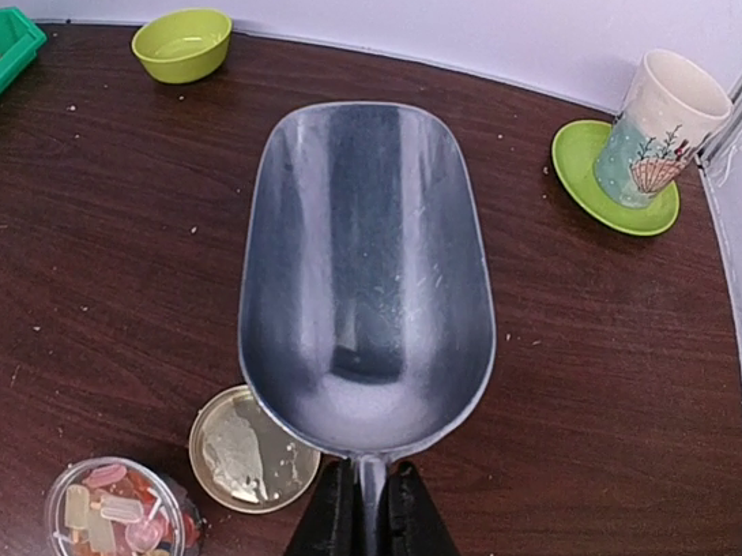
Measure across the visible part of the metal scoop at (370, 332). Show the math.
True size ≈ 5.8 cm
Endpoints: (240, 332), (494, 332)
Size in the image = 494 - 240 = 254 px
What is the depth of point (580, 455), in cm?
28.2
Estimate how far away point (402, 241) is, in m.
0.134
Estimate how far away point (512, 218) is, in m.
0.397
